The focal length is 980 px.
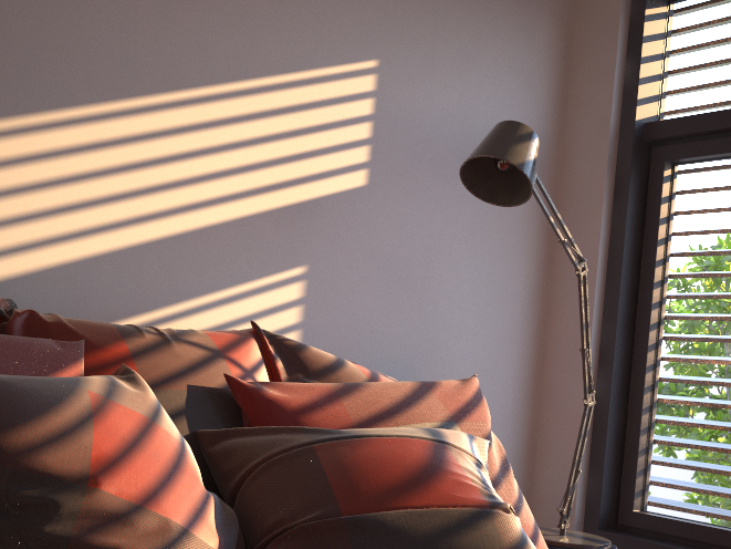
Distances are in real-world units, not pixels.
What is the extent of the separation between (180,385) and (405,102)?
1.34 meters

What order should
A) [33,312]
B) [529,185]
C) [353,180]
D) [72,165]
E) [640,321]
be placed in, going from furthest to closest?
[640,321], [353,180], [529,185], [72,165], [33,312]

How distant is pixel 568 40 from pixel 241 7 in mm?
1373

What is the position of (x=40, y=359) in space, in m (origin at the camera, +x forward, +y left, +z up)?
(1.86, 0.63, -0.16)

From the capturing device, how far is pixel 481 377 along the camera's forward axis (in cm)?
329

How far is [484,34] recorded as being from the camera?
332 centimetres

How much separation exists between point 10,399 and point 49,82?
1.08 metres

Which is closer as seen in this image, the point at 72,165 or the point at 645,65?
the point at 72,165

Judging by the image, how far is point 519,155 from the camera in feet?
8.22

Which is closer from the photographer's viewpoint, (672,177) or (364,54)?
(364,54)

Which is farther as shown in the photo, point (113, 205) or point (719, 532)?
point (719, 532)

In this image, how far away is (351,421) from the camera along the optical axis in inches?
85.4

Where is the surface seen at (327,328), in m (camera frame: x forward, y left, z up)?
(2.87, 0.11, -0.16)

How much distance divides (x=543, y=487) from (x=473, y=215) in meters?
0.98

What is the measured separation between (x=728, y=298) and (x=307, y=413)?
1671 mm

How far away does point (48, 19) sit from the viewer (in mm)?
2351

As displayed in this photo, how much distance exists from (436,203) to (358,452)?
1.45 m

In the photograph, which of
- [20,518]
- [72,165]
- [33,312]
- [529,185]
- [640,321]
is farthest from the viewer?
[640,321]

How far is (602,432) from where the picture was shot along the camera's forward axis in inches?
131

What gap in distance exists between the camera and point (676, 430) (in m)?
3.26

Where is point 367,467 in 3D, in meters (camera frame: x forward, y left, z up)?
(1.79, 0.00, -0.36)

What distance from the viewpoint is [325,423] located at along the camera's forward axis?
2.14 m

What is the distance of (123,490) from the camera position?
59.6 inches
